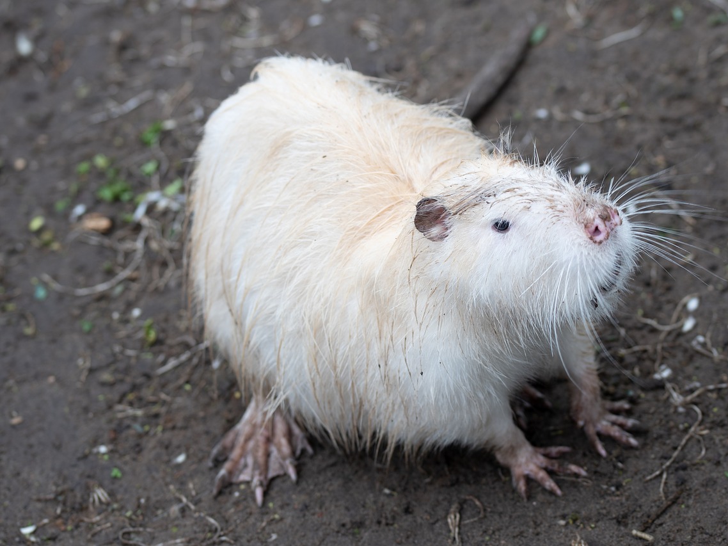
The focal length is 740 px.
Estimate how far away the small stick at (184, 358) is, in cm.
404.7
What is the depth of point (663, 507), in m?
2.98
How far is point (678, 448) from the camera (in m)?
3.18
